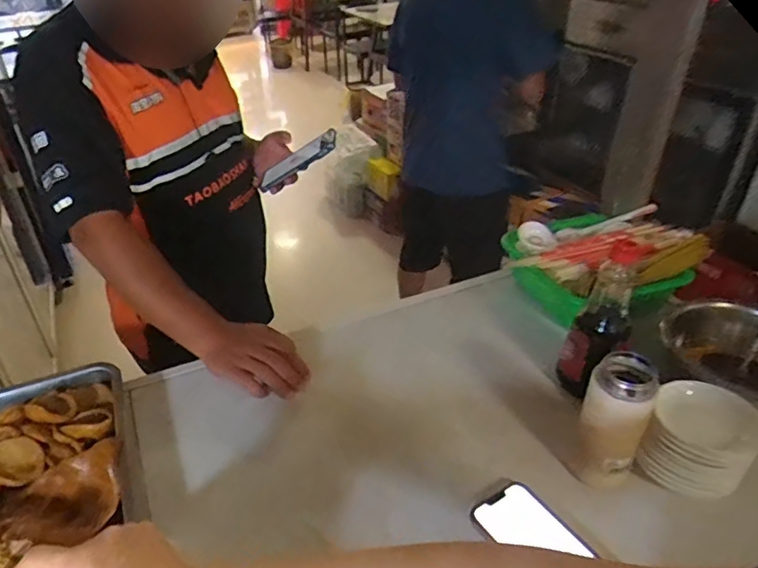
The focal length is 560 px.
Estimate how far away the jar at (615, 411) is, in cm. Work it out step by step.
Edge pixels: (635, 353), (592, 485)
Real size ~ 14.3 cm
Apparent size = sqrt((635 - 592)**2 + (485 - 353)**2) = 139 px
Depth = focal length * real size / apparent size = 560 * 14.3 / 139 = 57.6 cm
